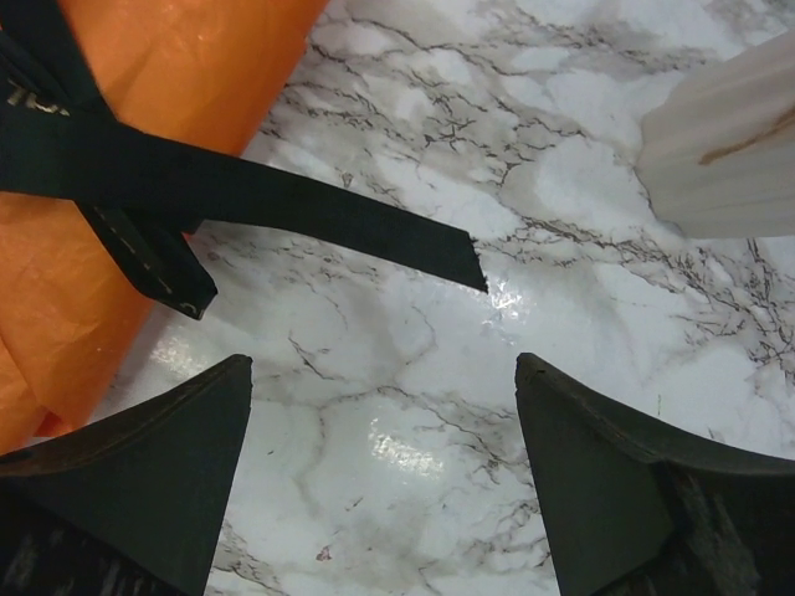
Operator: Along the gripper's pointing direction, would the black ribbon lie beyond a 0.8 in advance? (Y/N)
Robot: Y
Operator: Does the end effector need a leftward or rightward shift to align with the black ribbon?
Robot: Confirmed: left.
